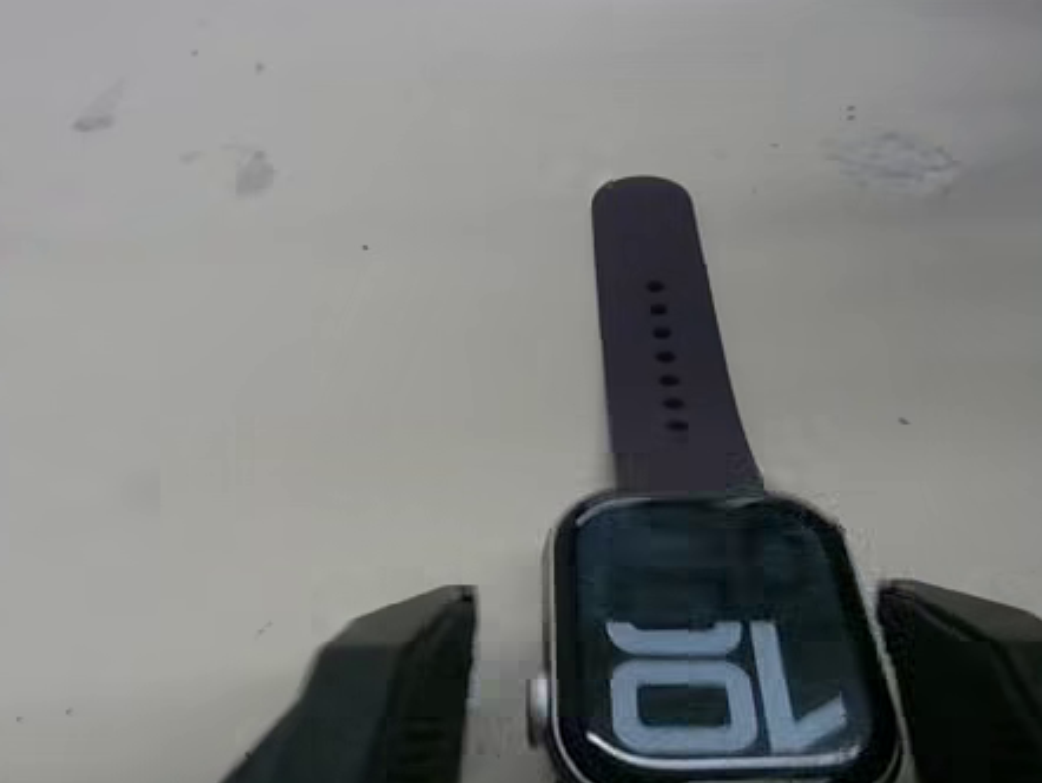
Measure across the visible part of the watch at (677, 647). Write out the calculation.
Real size ≈ 3.5 cm
Edge pixels: (532, 682), (864, 603)
Size in pixels = √((864 − 532)² + (682 − 603)²) = 341 px
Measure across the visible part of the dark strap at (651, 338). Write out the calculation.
Real size ≈ 1.9 cm
Edge pixels: (605, 345), (717, 329)
Size in pixels = √((717 − 605)² + (345 − 329)²) = 113 px
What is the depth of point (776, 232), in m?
0.177
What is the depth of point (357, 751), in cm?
6.5
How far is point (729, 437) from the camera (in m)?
0.127
